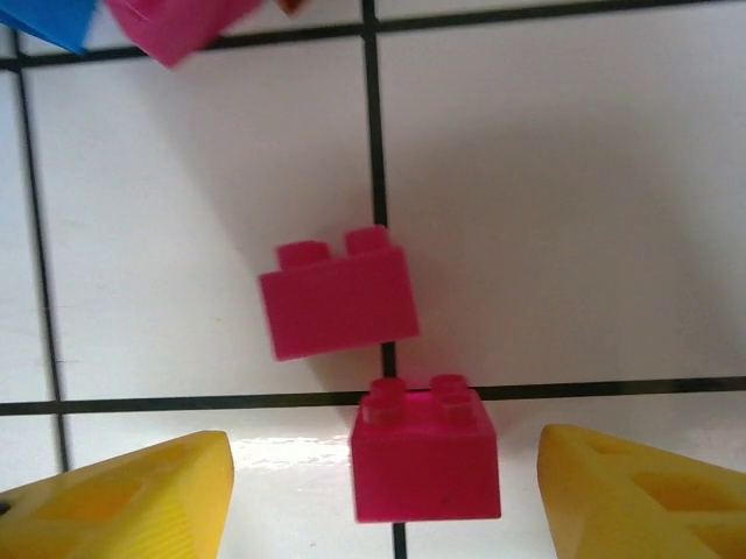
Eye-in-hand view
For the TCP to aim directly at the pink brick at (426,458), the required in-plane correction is 0.4 inches right and 0.1 inches down.
